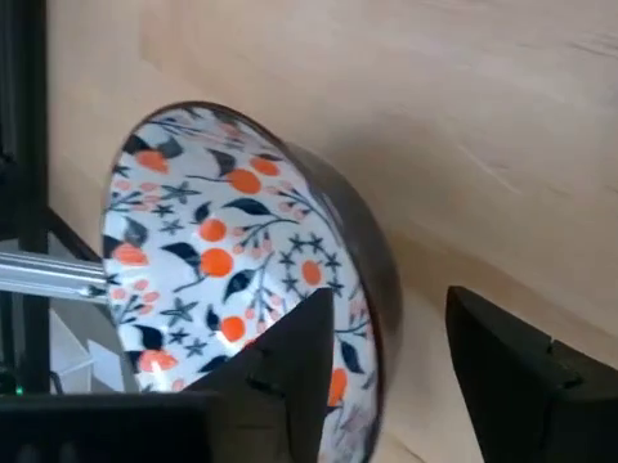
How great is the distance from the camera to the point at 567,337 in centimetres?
11.3

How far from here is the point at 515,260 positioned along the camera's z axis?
119mm

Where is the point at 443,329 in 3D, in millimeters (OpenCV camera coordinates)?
(47, 34, 141)

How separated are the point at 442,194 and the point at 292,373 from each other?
8.8cm

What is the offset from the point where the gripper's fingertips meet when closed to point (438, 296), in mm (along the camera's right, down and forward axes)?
(22, 3, 32)

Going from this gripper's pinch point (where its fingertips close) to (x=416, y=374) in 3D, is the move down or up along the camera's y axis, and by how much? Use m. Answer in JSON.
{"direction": "down", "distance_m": 0.034}

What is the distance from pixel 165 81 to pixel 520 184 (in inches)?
7.23

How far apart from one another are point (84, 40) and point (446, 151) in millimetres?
250

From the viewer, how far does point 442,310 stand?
139 mm

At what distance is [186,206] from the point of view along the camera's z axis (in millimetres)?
153

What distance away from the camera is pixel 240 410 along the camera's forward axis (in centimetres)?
4.2

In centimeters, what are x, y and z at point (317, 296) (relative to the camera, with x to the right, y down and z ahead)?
(0.2, 1.5, 9.9)

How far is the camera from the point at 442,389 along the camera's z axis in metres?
0.145

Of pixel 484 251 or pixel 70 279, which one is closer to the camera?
pixel 484 251

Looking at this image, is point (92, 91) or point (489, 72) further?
point (92, 91)

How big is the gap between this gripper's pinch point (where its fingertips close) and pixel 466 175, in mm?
48

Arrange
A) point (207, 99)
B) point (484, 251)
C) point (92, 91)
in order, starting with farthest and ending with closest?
point (92, 91) → point (207, 99) → point (484, 251)

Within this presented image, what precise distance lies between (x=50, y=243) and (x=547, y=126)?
37.4 centimetres

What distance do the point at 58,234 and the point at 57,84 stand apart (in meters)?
0.117

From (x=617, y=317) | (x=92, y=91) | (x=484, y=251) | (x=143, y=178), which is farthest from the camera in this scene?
(x=92, y=91)

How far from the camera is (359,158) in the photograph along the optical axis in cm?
15.1

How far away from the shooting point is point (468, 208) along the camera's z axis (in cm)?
12.6

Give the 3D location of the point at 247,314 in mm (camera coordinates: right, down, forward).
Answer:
(-23, 31, 161)

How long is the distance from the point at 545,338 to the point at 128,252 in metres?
0.148

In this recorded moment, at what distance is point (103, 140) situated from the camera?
28.2 centimetres

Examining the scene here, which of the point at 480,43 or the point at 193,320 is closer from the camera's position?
the point at 480,43

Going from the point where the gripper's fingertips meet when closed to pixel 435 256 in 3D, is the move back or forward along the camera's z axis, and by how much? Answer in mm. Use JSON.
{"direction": "forward", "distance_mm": 30}
